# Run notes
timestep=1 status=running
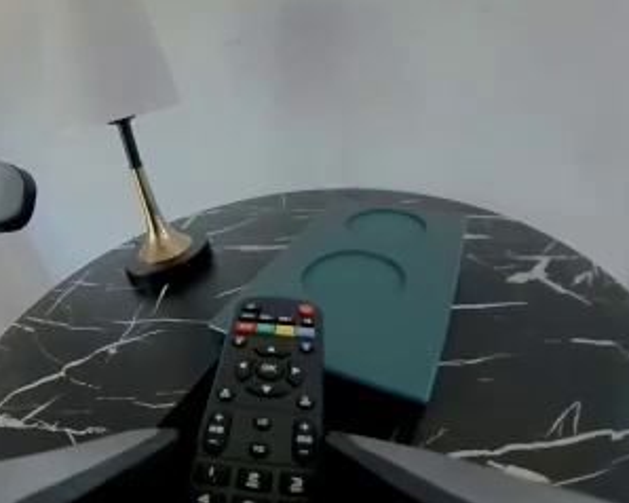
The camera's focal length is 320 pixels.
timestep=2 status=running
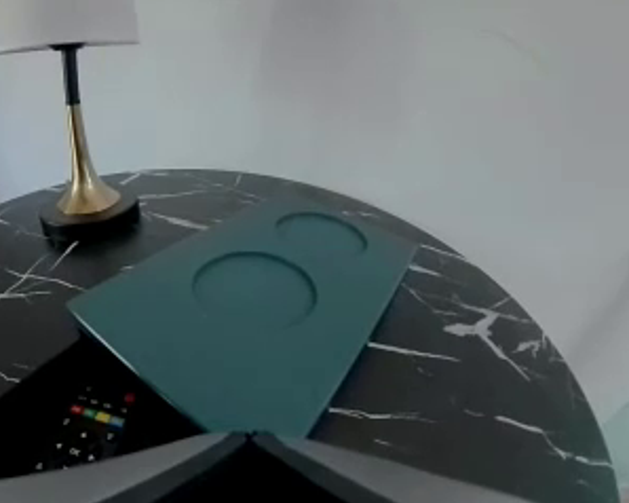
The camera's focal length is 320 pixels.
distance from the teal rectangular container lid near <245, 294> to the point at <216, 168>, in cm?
44.1 cm

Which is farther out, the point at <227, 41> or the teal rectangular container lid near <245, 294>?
the point at <227, 41>

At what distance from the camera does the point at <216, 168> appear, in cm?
56.7 cm

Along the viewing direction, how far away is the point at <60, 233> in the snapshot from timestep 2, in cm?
29.5 cm

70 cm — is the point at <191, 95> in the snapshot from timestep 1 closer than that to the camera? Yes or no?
yes

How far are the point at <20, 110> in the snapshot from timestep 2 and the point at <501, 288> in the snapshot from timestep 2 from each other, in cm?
100.9 cm

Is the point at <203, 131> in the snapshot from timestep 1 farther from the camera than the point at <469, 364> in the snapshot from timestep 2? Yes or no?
yes

